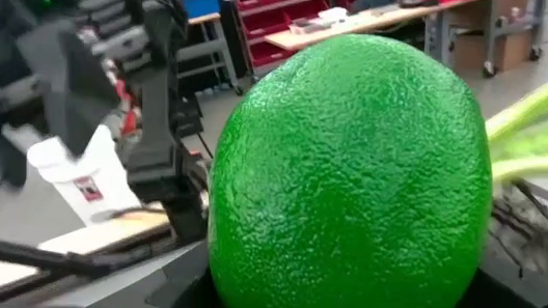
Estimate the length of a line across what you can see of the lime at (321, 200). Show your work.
Actual size ~ 5.9 cm
Opposite edges: (211, 200), (490, 200)
Size in pixels = 490 - 211 = 279 px
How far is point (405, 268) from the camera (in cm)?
6.5
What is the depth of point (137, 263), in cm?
47.9
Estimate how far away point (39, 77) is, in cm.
18.3
